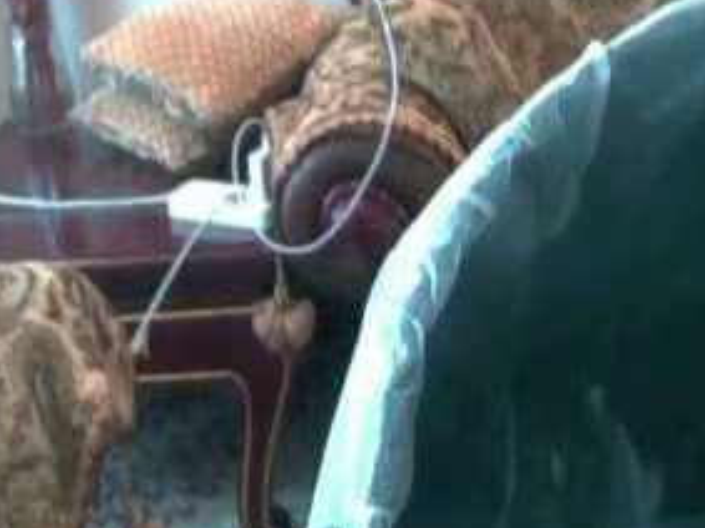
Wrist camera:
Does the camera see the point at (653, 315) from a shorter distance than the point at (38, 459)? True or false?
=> true
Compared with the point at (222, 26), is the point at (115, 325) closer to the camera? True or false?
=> true
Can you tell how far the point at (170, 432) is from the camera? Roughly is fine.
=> 181 centimeters
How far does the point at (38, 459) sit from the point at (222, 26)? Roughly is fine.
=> 103 centimeters
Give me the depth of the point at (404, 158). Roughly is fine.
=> 119 centimeters
